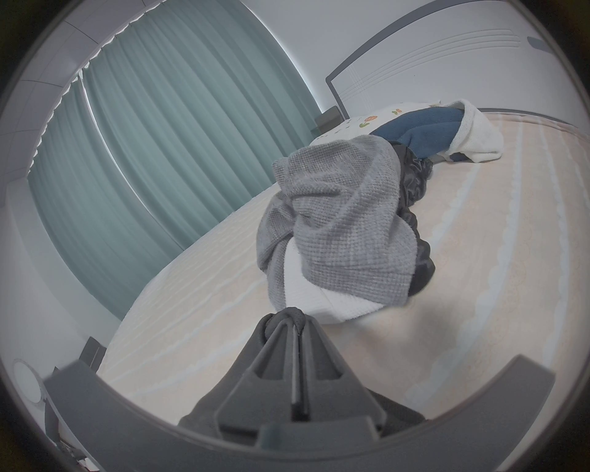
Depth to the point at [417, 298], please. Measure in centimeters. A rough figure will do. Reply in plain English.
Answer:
Seen from the camera, the point at [417, 298] lies at a depth of 11 centimeters.
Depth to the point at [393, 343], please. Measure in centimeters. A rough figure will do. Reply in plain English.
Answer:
Seen from the camera, the point at [393, 343] lies at a depth of 10 centimeters.
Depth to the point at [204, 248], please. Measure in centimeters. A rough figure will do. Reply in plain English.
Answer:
Seen from the camera, the point at [204, 248] lies at a depth of 65 centimeters.
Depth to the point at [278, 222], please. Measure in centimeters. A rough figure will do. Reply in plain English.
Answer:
Seen from the camera, the point at [278, 222] lies at a depth of 21 centimeters.
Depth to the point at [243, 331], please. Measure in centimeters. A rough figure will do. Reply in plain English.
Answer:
Seen from the camera, the point at [243, 331] lies at a depth of 18 centimeters.
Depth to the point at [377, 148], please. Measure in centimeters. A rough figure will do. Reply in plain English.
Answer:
Seen from the camera, the point at [377, 148] lies at a depth of 14 centimeters.
